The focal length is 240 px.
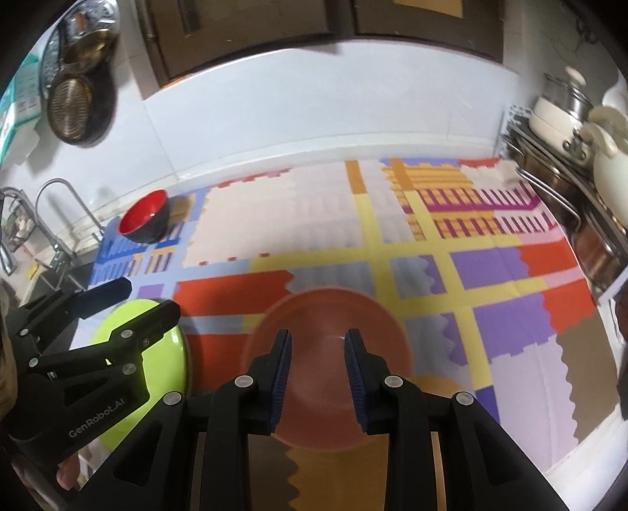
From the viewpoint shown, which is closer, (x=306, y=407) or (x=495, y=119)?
(x=306, y=407)

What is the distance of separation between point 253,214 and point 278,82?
23.7 cm

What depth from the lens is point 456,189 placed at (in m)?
0.369

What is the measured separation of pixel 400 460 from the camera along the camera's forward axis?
0.044 metres

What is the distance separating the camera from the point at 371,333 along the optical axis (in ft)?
0.630

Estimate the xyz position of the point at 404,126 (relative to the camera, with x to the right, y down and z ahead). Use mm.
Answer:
(167, -278, 388)

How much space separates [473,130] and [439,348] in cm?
46.1

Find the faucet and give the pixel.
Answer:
[83,206]

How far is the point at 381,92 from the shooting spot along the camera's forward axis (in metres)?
0.334

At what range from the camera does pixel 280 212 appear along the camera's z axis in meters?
0.376

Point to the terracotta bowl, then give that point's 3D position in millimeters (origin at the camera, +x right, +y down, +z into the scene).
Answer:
(330, 315), at (11, 39, 211)

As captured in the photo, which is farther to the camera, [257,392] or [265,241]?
[265,241]

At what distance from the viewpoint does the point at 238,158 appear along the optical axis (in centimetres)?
42.5

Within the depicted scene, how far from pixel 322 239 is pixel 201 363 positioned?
224mm

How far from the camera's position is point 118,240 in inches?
16.64

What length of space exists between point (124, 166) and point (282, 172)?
0.379 m

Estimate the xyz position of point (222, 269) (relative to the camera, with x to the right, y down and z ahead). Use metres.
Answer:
(-0.134, -0.001, 0.321)

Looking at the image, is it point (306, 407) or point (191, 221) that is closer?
point (306, 407)

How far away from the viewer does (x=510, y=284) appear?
0.248 meters
